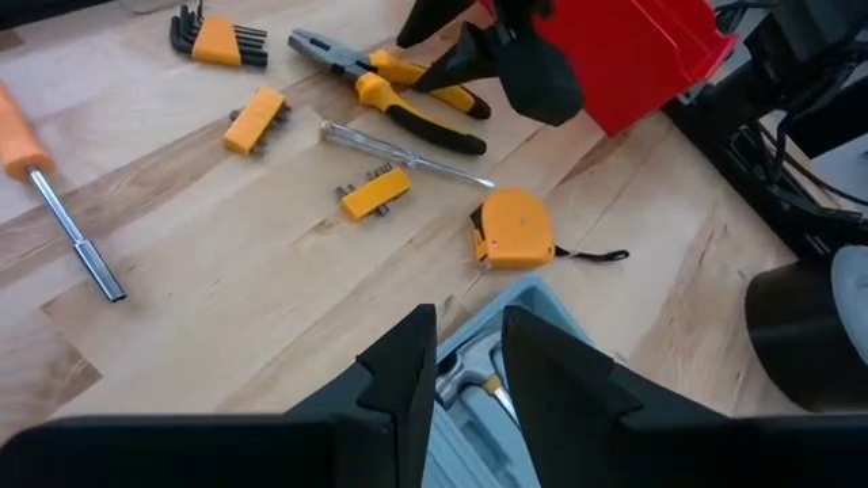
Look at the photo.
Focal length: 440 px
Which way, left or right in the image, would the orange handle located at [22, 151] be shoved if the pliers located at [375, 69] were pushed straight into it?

left

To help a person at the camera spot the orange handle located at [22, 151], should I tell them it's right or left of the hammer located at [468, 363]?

left

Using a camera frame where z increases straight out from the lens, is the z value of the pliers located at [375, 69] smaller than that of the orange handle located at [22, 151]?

no

